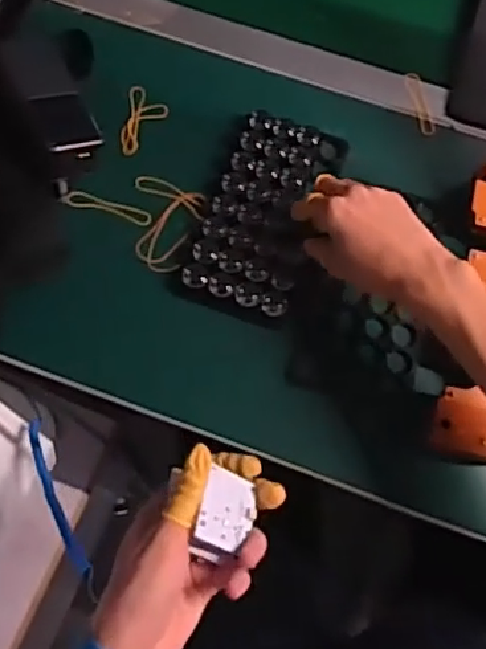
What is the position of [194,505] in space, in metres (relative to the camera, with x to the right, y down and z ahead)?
(-0.029, 0.108, 0.479)

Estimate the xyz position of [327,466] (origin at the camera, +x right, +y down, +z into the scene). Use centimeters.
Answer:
(6.6, 10.7, 59.2)

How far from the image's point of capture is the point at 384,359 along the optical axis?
0.62 metres

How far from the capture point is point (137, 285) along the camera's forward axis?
63.6 centimetres

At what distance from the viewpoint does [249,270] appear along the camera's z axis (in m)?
0.63

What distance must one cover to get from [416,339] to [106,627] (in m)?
0.33

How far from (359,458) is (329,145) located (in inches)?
10.99

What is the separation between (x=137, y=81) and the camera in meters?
0.68

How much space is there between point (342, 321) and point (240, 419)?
116 millimetres

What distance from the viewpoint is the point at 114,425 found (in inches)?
32.52

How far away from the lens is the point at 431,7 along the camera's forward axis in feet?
2.43

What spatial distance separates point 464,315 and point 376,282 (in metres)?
0.08

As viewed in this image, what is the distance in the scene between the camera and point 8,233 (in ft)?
2.07

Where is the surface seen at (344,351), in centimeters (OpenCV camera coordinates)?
(8.5, 2.0, 61.9)

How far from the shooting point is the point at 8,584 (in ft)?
2.42

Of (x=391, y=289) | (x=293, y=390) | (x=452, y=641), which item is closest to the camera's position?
(x=391, y=289)

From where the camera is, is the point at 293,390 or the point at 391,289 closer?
the point at 391,289

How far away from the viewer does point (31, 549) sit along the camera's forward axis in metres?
0.75

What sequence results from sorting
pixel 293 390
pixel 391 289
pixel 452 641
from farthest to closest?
pixel 452 641 > pixel 293 390 > pixel 391 289

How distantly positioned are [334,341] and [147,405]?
0.16 m

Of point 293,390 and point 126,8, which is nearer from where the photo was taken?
point 293,390

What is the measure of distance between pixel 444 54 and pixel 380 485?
0.42 metres
